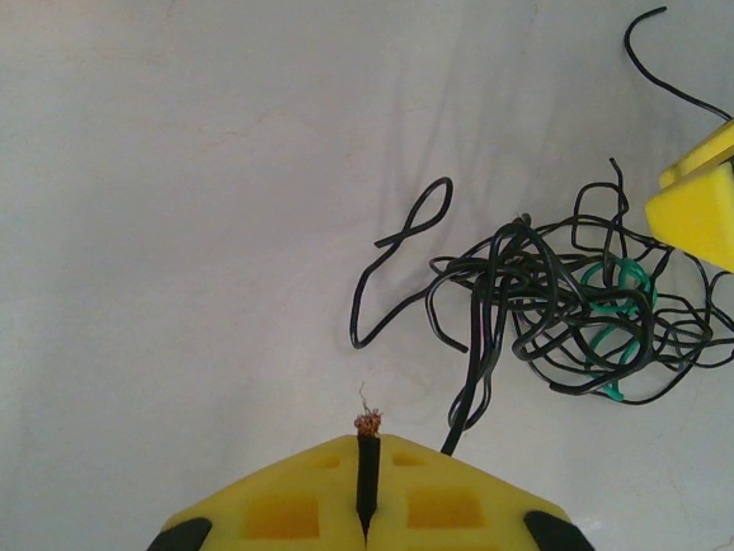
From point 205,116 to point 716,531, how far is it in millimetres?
290

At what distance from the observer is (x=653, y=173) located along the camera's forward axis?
26.2cm

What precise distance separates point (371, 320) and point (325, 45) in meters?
0.135

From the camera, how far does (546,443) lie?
8.40 inches

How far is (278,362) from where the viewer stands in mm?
198

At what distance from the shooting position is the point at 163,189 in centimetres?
20.5

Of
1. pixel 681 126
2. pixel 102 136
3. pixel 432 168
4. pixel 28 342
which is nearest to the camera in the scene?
pixel 28 342

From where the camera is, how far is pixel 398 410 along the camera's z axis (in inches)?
8.00

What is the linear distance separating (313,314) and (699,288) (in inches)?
7.63

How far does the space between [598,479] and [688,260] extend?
0.120 m

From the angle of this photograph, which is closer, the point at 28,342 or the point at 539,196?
the point at 28,342

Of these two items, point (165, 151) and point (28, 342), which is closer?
point (28, 342)

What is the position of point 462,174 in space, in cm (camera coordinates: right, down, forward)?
(4.5, -4.8, 23.7)

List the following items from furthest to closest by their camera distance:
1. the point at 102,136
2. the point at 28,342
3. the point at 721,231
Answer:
the point at 102,136 > the point at 28,342 > the point at 721,231

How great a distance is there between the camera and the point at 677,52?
28.9 cm

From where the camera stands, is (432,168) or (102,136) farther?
(432,168)

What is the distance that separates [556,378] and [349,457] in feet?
0.543

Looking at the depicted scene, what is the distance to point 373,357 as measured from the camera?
20.7 cm

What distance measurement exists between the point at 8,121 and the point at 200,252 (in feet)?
0.309

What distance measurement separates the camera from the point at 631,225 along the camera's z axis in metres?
0.251

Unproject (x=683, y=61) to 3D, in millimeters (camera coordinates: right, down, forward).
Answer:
(183, -123, 288)

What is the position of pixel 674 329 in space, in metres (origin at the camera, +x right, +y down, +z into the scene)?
(0.146, 0.026, 0.237)

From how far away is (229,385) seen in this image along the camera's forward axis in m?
0.192
